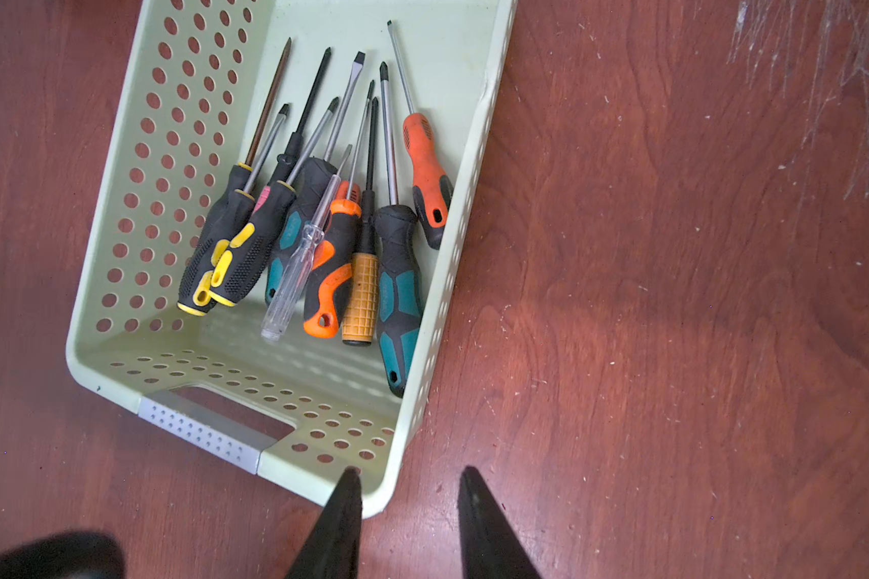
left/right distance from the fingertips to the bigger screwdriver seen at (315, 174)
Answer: left: 70 mm
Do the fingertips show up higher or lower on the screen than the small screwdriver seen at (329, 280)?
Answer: lower
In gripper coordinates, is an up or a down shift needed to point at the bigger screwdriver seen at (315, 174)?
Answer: up
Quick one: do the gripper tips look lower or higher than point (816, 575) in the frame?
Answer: higher
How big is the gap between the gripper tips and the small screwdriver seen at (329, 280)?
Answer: around 131 mm
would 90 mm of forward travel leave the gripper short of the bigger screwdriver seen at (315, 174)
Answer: yes
